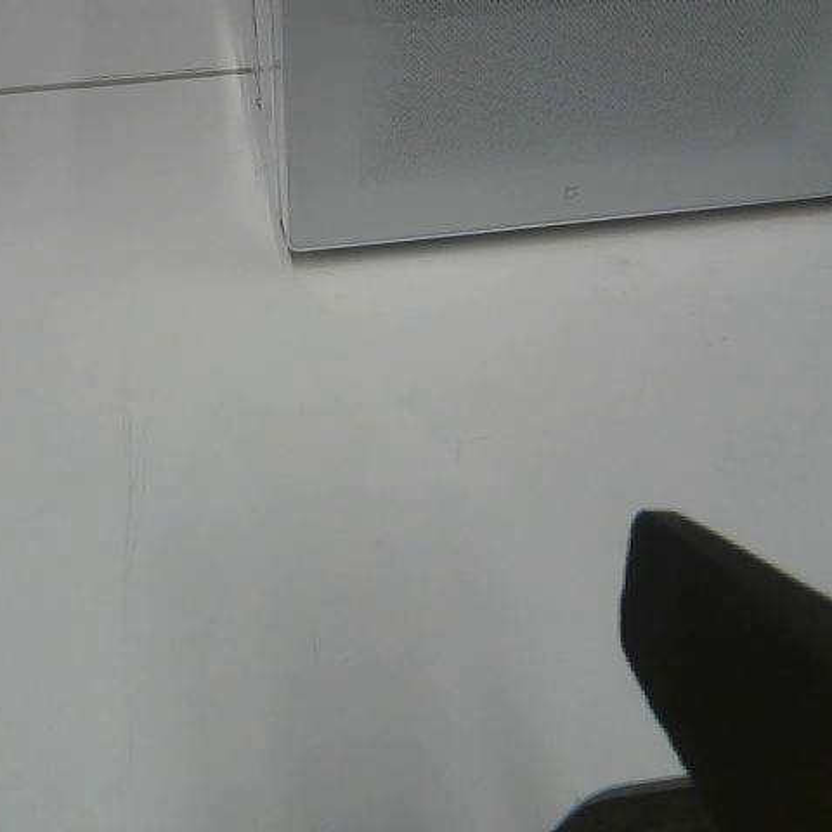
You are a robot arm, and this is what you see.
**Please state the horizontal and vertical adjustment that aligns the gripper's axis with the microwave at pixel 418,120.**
Right: 0.072 m, then up: 0.040 m.

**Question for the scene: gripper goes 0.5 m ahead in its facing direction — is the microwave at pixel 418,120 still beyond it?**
No.

